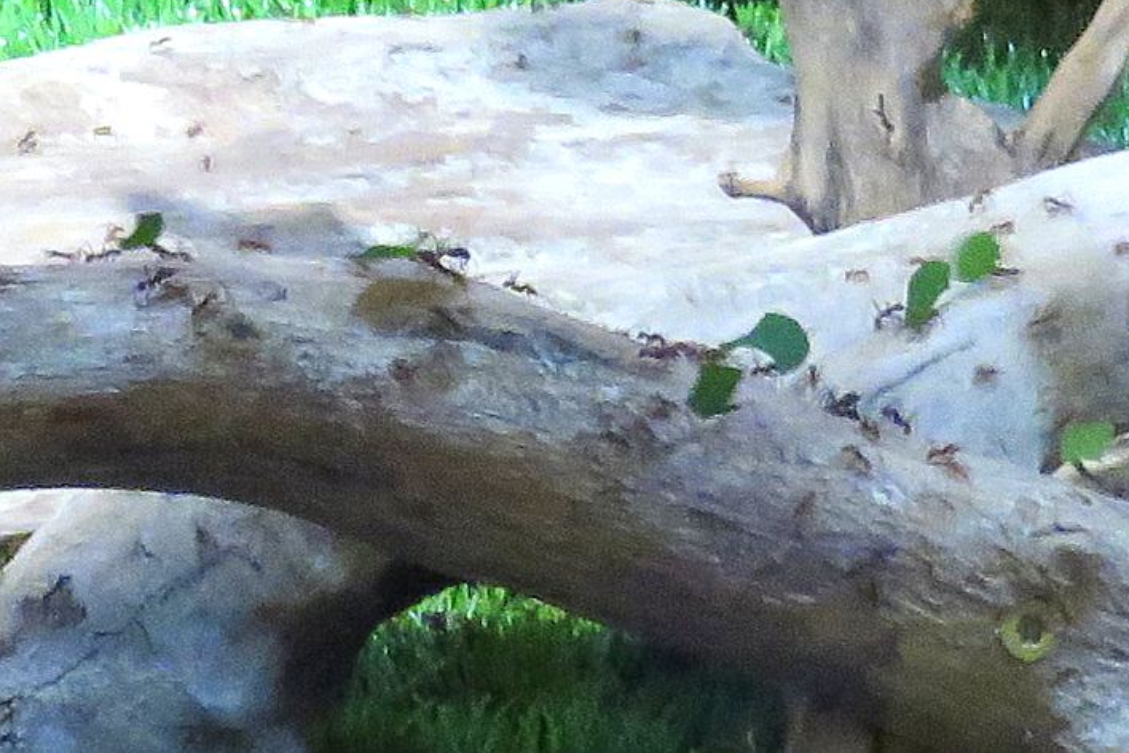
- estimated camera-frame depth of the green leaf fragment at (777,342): 58.9 cm.
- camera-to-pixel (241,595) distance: 66.9 cm.
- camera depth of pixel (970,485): 57.2 cm.
